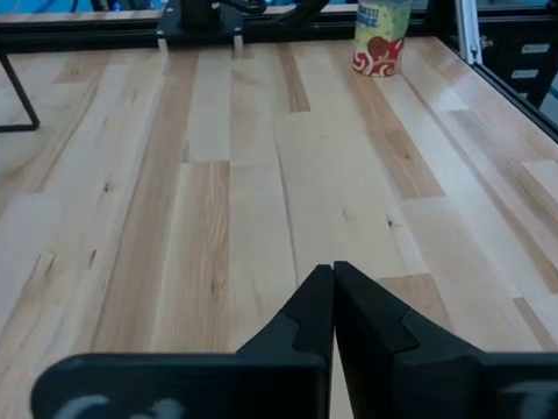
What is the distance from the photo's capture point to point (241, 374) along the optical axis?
35 mm

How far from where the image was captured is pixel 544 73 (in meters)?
0.633

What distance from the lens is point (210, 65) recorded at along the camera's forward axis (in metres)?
0.506

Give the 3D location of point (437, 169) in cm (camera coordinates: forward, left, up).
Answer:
(33.1, -14.2, 3.6)

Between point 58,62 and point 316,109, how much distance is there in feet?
1.204

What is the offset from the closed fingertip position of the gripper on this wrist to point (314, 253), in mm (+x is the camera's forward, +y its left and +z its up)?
(154, -10, -10)

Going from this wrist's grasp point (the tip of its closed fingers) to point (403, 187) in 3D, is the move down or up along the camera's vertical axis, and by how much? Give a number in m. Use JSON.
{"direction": "up", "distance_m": 0.038}

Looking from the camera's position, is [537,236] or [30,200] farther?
[30,200]

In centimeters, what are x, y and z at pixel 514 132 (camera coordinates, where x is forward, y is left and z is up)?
(37.4, -24.2, 7.9)

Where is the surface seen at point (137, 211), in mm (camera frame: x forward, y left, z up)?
(299, 110, -1)

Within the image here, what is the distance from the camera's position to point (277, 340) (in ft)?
0.203

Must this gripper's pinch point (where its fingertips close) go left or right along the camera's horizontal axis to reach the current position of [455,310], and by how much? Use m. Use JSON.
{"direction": "right", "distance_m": 0.093}

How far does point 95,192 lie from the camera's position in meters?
0.317

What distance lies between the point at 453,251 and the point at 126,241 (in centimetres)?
23.4

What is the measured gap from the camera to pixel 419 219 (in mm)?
285

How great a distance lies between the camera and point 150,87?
0.458 metres

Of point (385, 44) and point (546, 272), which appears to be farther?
point (385, 44)

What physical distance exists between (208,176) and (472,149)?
0.818 feet

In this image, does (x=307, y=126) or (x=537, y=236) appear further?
(x=307, y=126)

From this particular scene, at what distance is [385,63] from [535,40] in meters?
0.330

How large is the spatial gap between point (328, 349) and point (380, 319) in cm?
1.5

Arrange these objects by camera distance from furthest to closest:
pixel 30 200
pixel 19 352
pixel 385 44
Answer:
1. pixel 385 44
2. pixel 30 200
3. pixel 19 352

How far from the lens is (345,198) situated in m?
0.304

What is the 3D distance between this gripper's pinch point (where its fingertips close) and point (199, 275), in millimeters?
159

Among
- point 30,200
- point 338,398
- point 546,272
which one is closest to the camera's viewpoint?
point 338,398

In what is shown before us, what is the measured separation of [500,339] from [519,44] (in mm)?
585

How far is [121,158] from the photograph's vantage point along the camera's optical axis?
35.2 centimetres
